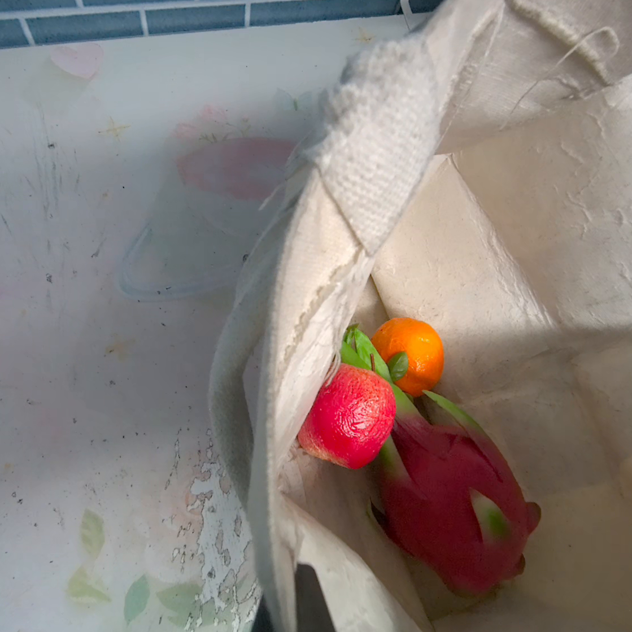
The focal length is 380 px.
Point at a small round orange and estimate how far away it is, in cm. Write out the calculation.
Position in the image: (406, 335)
Edge pixels: (393, 318), (432, 387)
Apparent span = √((432 - 393)² + (387 - 318)²) = 79 px
True span ≈ 5.4 cm
Distance = focal length · true span / apparent span = 380 · 5.4 / 79 = 26.0 cm
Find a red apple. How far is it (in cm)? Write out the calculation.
Position in the image: (346, 428)
Edge pixels: (330, 461), (374, 373)
Apparent span = √((374 - 330)² + (461 - 373)²) = 98 px
True span ≈ 4.7 cm
Distance = focal length · true span / apparent span = 380 · 4.7 / 98 = 18.2 cm
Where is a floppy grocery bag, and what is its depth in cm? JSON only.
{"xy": [561, 194], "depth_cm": 21.0}
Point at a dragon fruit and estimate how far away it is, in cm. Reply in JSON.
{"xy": [459, 518], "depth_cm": 19.9}
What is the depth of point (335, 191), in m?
0.079
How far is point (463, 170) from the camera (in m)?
0.247
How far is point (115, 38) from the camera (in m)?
0.425
